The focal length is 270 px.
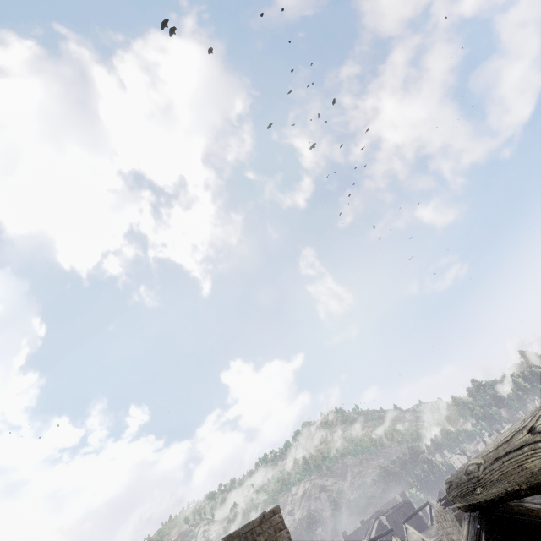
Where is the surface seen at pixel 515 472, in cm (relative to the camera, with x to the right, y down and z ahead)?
(210, 174, 232)

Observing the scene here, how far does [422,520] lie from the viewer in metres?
49.4

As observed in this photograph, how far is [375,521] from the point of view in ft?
166

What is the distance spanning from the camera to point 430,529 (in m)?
35.7

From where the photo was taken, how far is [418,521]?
47.1 meters

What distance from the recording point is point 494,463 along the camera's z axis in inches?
101

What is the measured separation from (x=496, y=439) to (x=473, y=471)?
71cm

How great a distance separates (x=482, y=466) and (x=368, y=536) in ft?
222

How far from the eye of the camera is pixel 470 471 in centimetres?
307

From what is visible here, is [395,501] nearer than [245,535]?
No

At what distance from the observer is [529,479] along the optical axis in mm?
2213

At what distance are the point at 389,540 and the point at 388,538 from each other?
2716 millimetres

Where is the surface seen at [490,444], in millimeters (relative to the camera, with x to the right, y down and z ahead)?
(2204, 1738, 2707)

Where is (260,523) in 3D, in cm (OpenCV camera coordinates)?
(-63, 1648, 1761)

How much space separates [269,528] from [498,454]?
21234 millimetres

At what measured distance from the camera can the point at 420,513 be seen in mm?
64000

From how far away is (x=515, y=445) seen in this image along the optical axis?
7.33 feet

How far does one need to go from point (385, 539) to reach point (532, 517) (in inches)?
2653

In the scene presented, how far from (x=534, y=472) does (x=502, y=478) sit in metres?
0.56
